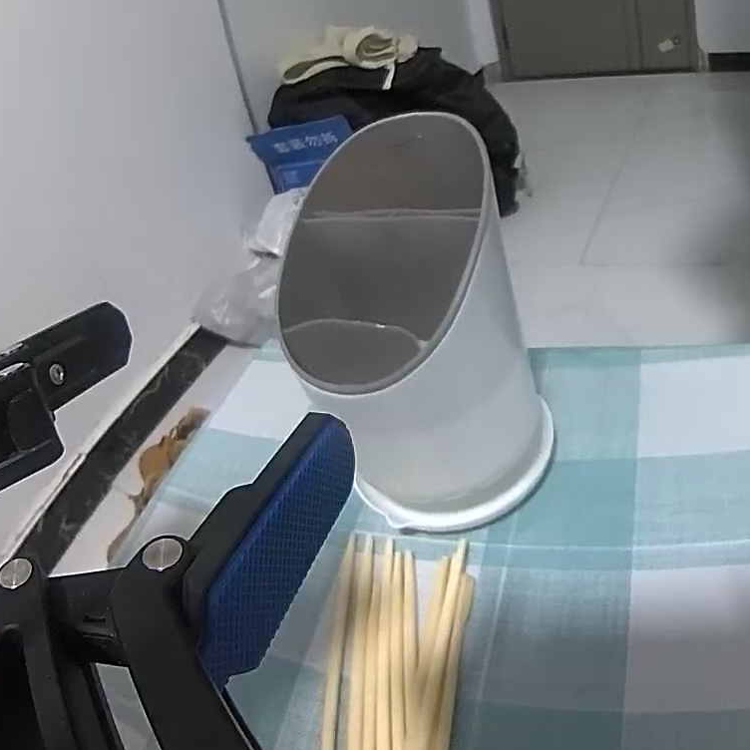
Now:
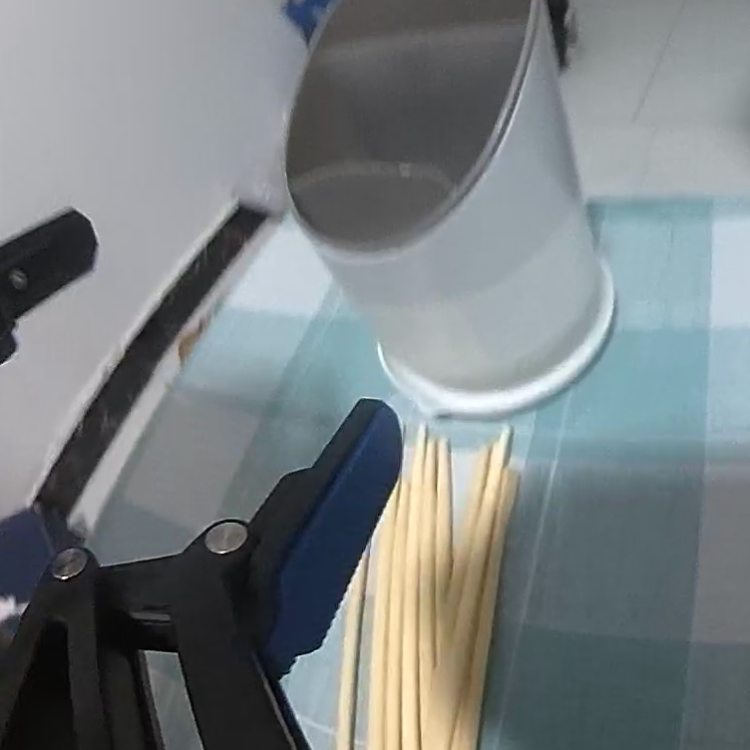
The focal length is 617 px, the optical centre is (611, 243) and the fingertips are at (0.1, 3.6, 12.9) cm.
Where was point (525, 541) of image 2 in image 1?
[480, 635]
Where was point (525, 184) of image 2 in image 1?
[478, 334]
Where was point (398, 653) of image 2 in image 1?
[373, 726]
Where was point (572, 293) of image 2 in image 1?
[519, 428]
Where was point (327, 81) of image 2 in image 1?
[312, 245]
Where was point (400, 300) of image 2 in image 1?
[374, 431]
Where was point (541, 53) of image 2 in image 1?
[491, 232]
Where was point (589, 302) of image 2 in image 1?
[533, 436]
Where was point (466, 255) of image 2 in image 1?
[431, 394]
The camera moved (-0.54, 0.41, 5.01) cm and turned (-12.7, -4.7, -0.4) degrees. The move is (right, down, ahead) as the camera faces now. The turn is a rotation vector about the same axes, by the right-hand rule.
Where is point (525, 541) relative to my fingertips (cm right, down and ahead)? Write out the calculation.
In image 1: (480, 635)
Lens distortion: too large to triangulate
Depth ≈ 21.1 cm
Right of the camera ≈ -3.2 cm
Down from the camera ≈ 11.2 cm
Offset = (right, down, depth) − fingertips = (-3.2, 11.2, 21.1) − (0.1, 3.6, 12.9) = (-3.3, 7.6, 8.2) cm
Is that point where the fingertips would close? no
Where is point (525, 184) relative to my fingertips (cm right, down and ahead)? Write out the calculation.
In image 1: (478, 334)
Lens distortion: too large to triangulate
Depth ≈ 19.9 cm
Right of the camera = (x − centre x) × depth / focal length = (525 − 611) × 19.9 / 617 = -2.8 cm
Down from the camera = (y − centre y) × depth / focal length = (184 − 243) × 19.9 / 617 = -1.9 cm
Offset = (right, down, depth) − fingertips = (-2.8, -1.9, 19.9) − (0.1, 3.6, 12.9) = (-2.9, -5.5, 7.0) cm
Is that point where the fingertips would close? no
